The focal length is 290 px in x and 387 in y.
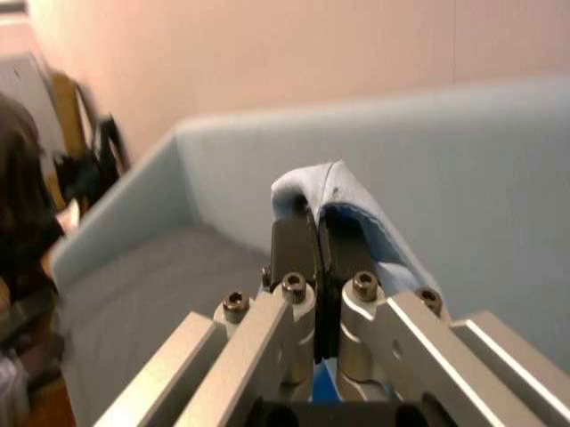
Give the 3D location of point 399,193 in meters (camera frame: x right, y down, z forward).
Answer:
(0.249, -0.036, 0.614)

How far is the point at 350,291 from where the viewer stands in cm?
9.4

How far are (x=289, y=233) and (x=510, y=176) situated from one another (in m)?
0.510

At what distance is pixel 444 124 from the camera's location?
529 mm

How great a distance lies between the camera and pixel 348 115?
696mm

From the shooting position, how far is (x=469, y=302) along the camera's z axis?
0.550 metres

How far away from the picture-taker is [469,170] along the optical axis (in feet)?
1.669

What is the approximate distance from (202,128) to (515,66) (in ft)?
3.314

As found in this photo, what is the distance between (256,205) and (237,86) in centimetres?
37.4

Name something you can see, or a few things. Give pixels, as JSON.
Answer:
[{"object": "pinched blue cloth", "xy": [343, 201]}]

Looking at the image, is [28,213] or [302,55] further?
[28,213]

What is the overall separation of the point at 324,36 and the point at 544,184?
22.32 inches

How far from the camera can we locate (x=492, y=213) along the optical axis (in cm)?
49.6

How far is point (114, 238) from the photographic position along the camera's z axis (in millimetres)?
1186

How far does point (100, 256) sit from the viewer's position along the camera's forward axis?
3.769 feet

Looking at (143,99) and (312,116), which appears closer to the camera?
(312,116)

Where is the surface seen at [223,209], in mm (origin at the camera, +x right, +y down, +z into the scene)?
(-246, -20, 1204)

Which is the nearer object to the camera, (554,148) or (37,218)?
(554,148)
